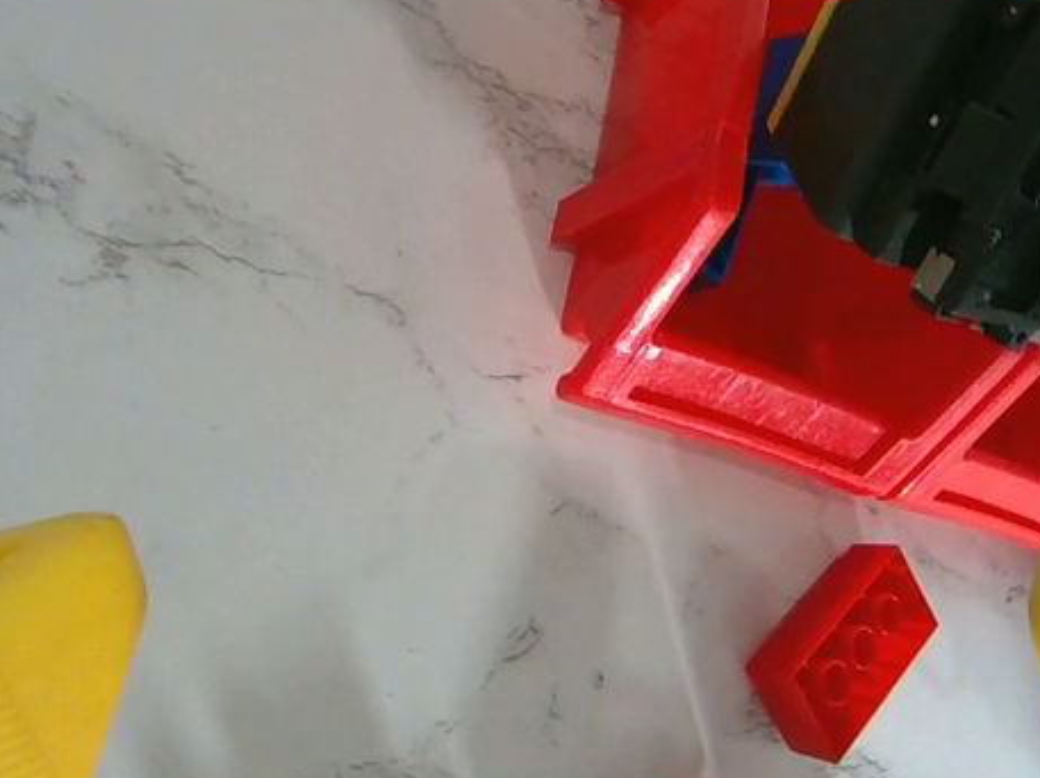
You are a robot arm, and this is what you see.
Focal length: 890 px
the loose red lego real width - 0.039 meters
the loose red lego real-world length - 0.069 meters
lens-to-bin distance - 0.246 meters
